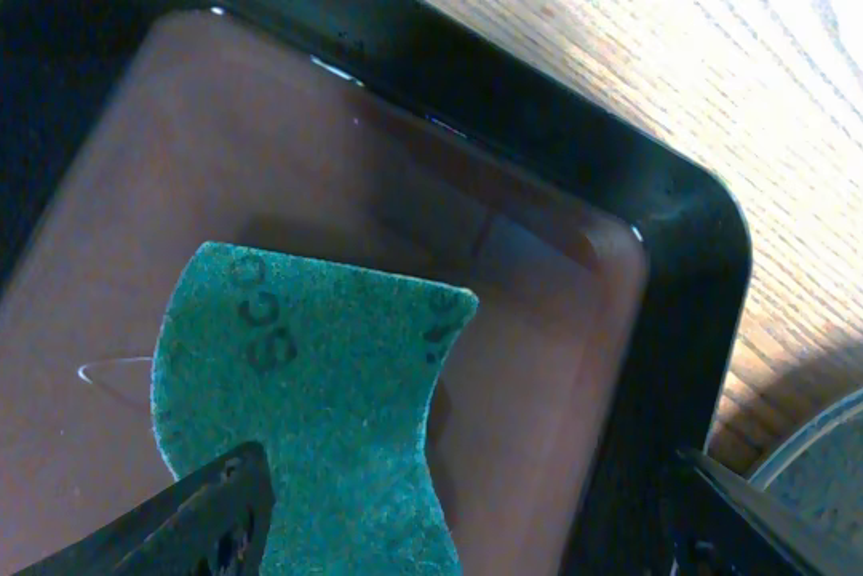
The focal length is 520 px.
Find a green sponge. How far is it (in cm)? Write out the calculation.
Pixel: (306, 341)
Edges: (152, 403), (426, 421)
Size in the image = sqrt((426 - 152)^2 + (421 - 403)^2) = 275 px
True size ≈ 6.3 cm
Distance from the camera = focal length * true size / size in the image = 520 * 6.3 / 275 = 11.9 cm
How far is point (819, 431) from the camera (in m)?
0.205
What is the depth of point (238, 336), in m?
0.118
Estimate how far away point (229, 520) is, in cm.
8.0
